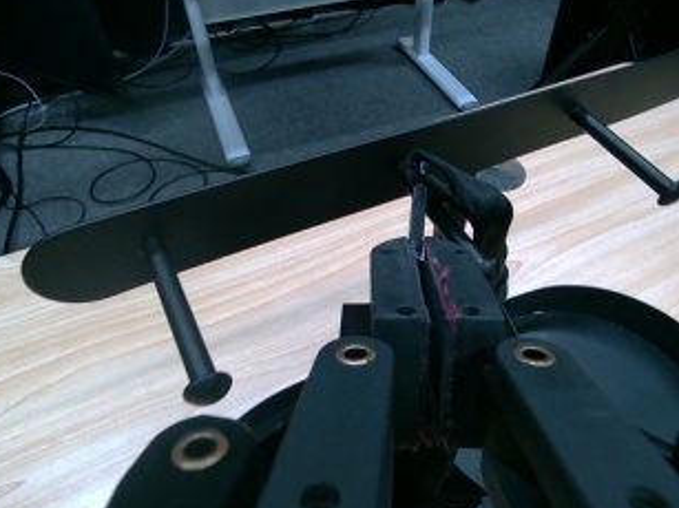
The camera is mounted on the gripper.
Q1. Can you tell how much farther the camera is from point (158, 180) than from point (105, 376)? Reply in plain English.
A1. Point (158, 180) sits deeper in the scene than point (105, 376), by 109.0 cm.

Q2. Range to the bar at (324, 197)? Reply in plain English.
A2. The estimated depth of the bar at (324, 197) from the camera is 12.5 cm.

Q3. How far away does point (531, 12) sit from the point where this was shot? Reply in plain English.
A3. The distance between the lens and point (531, 12) is 196.4 cm.

Q4. Say which is nearer to the lens: point (100, 248) or point (239, 153). Reply in plain English.
A4. Between point (100, 248) and point (239, 153), the one more in the foreground is point (100, 248).

